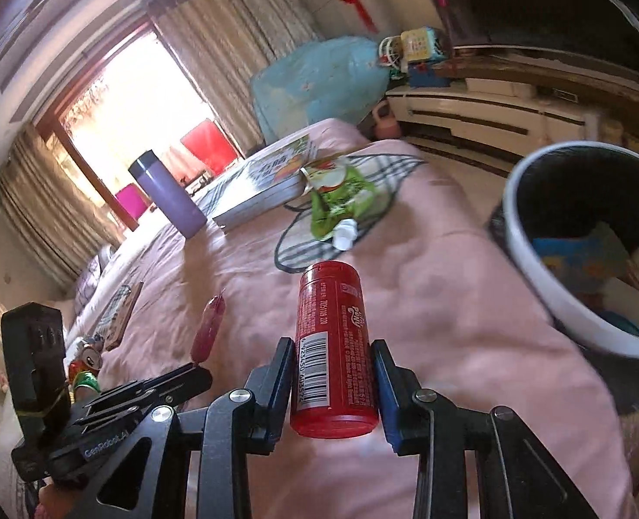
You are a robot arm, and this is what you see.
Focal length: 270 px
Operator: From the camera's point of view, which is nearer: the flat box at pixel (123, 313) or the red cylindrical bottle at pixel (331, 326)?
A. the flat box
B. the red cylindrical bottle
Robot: B
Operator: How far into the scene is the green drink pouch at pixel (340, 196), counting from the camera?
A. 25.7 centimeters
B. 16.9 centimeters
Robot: A
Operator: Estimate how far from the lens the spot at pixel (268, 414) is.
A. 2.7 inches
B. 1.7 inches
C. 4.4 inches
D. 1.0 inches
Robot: A
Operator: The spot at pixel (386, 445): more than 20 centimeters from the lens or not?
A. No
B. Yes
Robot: A
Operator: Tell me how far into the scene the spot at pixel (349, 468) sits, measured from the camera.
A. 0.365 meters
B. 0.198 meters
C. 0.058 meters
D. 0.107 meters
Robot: D
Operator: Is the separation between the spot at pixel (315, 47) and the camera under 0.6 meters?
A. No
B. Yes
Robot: A
